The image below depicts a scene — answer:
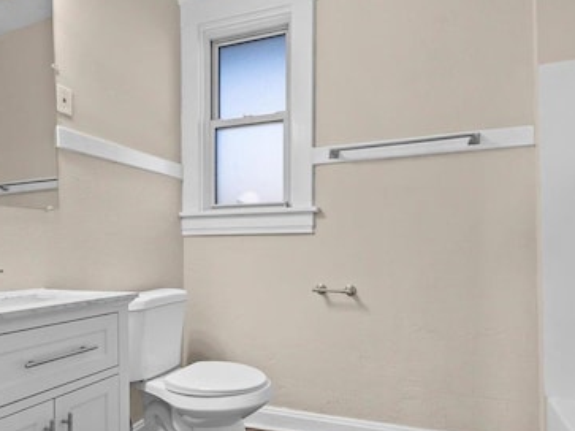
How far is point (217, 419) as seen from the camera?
156 cm

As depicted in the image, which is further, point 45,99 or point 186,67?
point 186,67

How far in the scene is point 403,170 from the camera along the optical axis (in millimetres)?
2012

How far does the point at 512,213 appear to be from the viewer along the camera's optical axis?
1815mm

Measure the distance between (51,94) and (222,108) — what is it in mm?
957

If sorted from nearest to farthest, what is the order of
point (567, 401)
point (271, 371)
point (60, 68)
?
point (567, 401), point (60, 68), point (271, 371)

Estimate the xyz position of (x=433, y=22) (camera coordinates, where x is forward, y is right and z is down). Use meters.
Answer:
(2.01, 0.68, -0.88)

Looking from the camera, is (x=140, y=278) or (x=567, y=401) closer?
(x=567, y=401)

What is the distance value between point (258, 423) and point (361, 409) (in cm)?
56

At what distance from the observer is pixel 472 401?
1.81m

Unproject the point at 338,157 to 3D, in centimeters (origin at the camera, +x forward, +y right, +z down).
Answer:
(212, 26, -28)

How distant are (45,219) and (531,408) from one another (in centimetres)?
213

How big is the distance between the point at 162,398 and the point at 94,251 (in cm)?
69

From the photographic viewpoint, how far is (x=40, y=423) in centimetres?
111

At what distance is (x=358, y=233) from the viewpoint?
208cm

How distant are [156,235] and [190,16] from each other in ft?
4.07

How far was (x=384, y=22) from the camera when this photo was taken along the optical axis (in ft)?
6.90

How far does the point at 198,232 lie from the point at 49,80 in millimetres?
995

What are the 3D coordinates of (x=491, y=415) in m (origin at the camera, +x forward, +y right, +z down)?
(1.77, 0.90, 0.88)

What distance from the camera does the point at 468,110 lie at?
6.29 feet

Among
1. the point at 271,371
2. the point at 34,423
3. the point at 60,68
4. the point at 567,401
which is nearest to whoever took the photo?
the point at 34,423

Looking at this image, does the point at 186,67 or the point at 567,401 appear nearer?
the point at 567,401

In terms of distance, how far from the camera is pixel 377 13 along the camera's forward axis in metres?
2.12
